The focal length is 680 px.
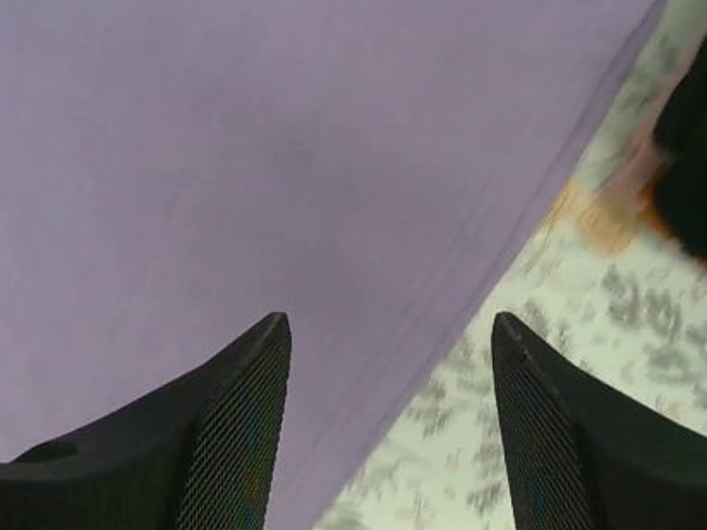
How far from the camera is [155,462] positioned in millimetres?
72

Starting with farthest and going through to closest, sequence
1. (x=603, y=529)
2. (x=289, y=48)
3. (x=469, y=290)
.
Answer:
(x=469, y=290) → (x=289, y=48) → (x=603, y=529)

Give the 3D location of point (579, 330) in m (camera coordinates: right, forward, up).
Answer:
(0.106, 0.311, -0.030)

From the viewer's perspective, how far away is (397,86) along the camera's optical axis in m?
0.288

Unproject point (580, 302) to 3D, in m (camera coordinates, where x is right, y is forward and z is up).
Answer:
(0.106, 0.308, -0.018)

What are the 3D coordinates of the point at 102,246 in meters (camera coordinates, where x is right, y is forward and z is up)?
(-0.109, 0.300, 0.008)

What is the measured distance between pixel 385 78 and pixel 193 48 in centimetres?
8.2

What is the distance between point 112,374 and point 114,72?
0.435ft

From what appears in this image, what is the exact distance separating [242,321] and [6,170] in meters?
0.119

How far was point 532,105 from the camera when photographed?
0.291m

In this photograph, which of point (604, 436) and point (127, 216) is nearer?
point (604, 436)

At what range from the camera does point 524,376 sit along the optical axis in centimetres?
10.9

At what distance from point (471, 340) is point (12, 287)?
20.4 centimetres

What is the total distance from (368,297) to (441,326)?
0.037 meters

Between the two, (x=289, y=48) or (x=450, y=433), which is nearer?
(x=289, y=48)

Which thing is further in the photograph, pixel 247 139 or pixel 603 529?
pixel 247 139

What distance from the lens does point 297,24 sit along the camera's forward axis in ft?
0.928

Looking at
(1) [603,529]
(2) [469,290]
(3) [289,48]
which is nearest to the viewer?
(1) [603,529]

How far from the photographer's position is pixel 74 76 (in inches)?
11.24

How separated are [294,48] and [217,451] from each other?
226 mm

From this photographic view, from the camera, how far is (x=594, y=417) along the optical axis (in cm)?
8.7

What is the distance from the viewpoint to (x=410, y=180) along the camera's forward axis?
0.972 feet

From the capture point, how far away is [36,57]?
0.284 m
